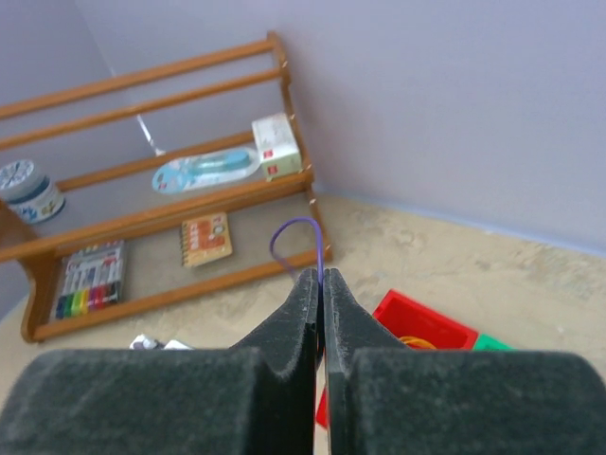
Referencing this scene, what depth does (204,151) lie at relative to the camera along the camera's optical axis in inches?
26.03

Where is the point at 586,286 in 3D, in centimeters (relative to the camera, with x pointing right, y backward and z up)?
(40.4, -55.9, -8.4)

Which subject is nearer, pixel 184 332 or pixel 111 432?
pixel 111 432

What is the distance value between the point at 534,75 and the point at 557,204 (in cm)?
20.4

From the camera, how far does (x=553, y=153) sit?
0.519 metres

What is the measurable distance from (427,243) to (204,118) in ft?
1.554

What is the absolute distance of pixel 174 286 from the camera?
691 millimetres

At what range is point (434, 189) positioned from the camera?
0.660 m

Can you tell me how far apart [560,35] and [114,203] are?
61.5 centimetres

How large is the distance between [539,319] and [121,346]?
608 mm

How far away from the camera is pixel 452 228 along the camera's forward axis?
2.199ft

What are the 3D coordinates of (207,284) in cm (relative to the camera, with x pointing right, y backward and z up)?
(-14.8, -65.2, -9.0)

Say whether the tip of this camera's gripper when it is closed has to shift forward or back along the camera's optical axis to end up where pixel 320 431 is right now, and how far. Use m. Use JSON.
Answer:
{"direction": "back", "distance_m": 0.072}

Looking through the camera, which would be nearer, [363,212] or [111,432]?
[111,432]

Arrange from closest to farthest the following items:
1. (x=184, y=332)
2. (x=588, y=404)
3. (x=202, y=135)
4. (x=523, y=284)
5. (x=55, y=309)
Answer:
(x=588, y=404), (x=523, y=284), (x=184, y=332), (x=55, y=309), (x=202, y=135)

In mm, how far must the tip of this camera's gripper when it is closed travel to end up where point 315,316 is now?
51

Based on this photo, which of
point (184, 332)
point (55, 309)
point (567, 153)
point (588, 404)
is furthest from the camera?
point (55, 309)

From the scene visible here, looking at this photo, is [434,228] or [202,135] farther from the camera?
[202,135]

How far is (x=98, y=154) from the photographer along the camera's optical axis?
0.829 meters

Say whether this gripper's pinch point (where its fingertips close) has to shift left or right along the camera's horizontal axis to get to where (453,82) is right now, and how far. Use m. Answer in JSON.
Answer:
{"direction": "right", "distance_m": 0.185}

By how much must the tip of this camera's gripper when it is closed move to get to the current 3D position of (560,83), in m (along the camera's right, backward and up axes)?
(0.289, -0.307, 0.183)

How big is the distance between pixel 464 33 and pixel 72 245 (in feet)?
2.315

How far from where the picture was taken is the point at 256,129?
622mm

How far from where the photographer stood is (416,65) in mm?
523

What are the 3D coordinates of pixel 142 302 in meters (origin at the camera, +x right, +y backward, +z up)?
(-0.249, -0.651, -0.118)

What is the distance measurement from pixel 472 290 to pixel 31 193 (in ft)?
2.105

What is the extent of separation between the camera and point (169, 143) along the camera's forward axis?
3.018 feet
